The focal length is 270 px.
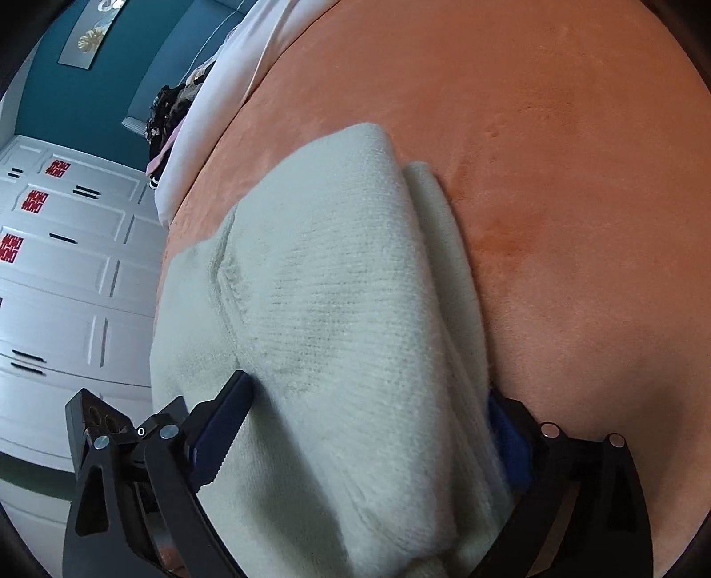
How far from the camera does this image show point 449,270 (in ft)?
0.349

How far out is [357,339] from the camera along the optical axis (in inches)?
3.38

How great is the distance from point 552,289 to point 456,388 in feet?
0.169

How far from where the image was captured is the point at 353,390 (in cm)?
8.2

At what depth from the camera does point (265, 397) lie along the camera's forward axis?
11.1 centimetres

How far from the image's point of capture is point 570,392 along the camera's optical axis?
71mm

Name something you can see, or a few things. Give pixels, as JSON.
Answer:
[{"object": "teal wall", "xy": [58, 98]}]

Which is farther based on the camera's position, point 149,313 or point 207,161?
point 149,313

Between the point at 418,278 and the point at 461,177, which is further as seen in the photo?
the point at 461,177

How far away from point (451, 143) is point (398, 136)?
4.2 cm

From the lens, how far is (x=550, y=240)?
0.087m

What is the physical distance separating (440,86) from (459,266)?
0.439 feet

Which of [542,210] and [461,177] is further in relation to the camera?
[461,177]

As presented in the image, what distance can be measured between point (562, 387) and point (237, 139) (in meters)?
0.647

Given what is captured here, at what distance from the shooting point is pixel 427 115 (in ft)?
0.458

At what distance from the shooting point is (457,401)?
0.270 ft

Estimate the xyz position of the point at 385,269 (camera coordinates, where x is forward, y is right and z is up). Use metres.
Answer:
(0.086, 0.009, 0.010)

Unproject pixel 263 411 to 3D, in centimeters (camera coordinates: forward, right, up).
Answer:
(11.1, -4.2, -5.0)
